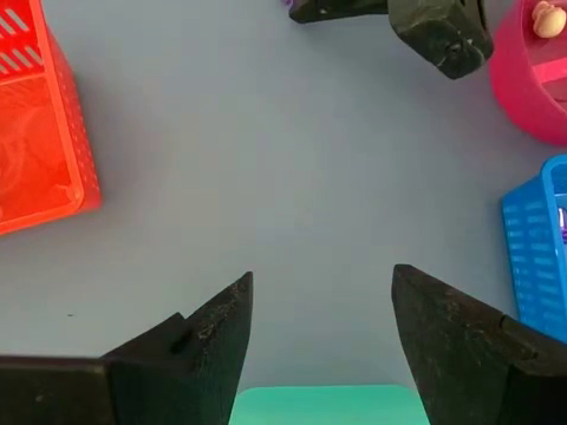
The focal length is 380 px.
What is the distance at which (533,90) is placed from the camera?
20.3 centimetres

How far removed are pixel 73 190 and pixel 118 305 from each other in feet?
0.267

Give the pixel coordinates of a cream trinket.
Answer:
(543, 17)

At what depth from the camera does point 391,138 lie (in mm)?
236

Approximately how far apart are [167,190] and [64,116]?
0.229ft

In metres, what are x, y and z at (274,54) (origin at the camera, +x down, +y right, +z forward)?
(-0.097, -0.006, 0.237)

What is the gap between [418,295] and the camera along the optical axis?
85 mm

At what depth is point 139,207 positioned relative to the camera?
0.734ft

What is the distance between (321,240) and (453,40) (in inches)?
4.78

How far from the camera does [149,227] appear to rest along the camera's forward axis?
22.3cm

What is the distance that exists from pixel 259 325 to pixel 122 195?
0.363ft

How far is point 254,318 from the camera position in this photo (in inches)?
8.71

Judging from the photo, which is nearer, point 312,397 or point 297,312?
point 312,397

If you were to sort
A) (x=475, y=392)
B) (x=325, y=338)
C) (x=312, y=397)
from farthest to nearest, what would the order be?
(x=325, y=338) > (x=312, y=397) > (x=475, y=392)

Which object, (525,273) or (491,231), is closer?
(525,273)

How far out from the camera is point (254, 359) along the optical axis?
219 mm

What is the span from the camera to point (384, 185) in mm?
233

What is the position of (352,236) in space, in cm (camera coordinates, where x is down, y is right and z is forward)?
(1.5, 4.1, 22.9)
